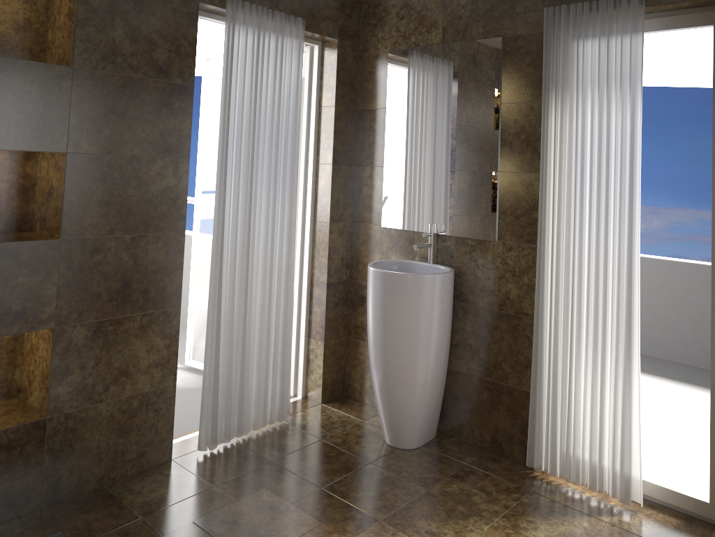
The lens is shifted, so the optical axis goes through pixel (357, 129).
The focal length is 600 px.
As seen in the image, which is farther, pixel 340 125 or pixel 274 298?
pixel 340 125

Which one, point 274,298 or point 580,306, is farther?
point 274,298

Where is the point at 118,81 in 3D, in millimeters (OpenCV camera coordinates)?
(-1060, -213, 2675)

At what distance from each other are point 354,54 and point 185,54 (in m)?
1.23

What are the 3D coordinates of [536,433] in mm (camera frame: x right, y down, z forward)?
(849, 1437, 2860)

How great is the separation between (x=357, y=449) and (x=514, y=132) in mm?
1794

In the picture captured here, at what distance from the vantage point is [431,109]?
347 cm

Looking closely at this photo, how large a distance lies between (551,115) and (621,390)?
128cm

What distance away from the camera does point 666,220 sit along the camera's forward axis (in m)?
16.2

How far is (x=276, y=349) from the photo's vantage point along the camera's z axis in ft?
10.8

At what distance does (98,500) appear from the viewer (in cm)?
250

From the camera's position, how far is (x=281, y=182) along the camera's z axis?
3.35 meters

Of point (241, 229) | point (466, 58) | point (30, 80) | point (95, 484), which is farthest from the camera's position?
point (466, 58)

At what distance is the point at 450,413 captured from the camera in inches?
128

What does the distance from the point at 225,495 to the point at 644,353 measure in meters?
3.83

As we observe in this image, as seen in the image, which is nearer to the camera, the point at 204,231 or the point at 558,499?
the point at 558,499

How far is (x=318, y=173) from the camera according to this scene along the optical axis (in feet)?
12.3

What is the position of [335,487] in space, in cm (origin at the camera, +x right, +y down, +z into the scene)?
(-10, 158, 267)

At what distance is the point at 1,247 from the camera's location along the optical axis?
91.3 inches

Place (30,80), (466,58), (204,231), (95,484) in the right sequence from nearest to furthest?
(30,80) → (95,484) → (466,58) → (204,231)

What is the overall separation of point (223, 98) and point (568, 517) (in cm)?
241

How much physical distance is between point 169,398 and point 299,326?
1040 millimetres

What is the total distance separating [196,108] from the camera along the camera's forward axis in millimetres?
18227
